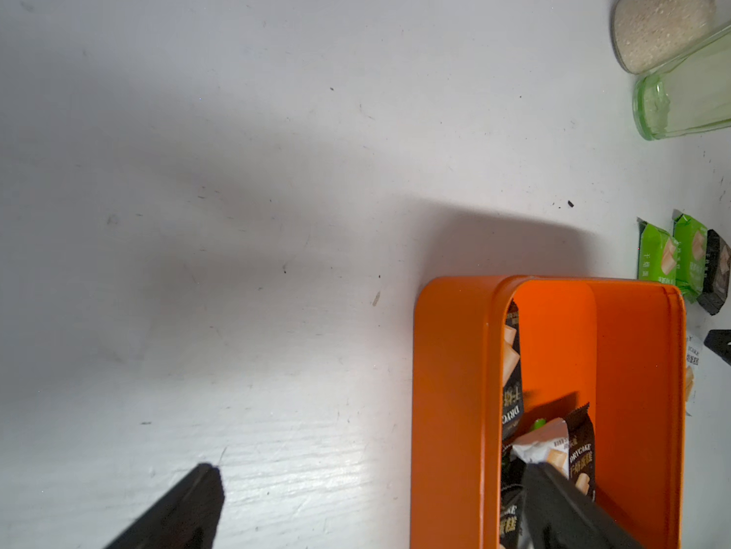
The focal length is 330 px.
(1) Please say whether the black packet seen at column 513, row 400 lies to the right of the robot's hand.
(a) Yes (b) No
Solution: (a) Yes
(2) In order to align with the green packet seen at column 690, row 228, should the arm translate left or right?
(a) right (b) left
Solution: (a) right
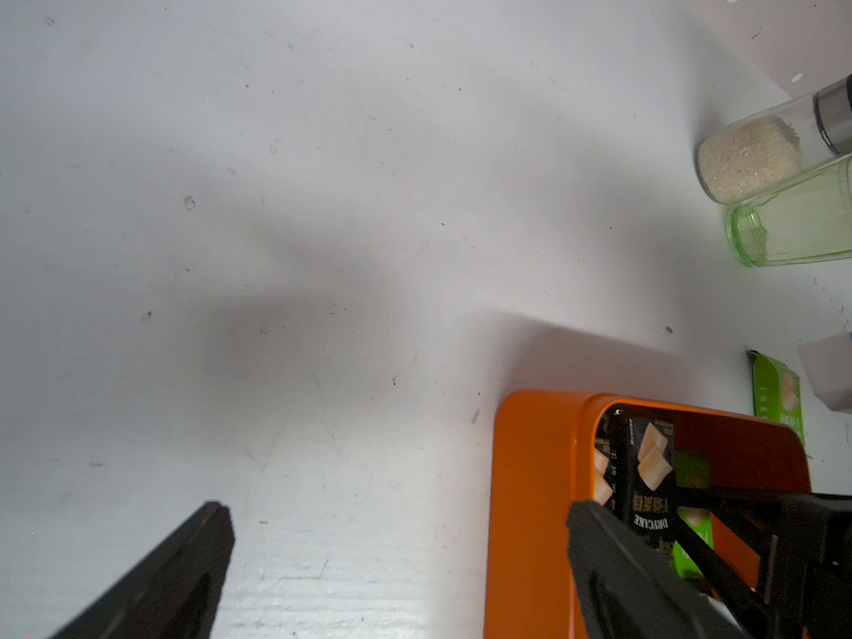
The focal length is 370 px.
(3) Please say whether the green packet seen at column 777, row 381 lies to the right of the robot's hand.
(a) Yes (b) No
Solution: (a) Yes
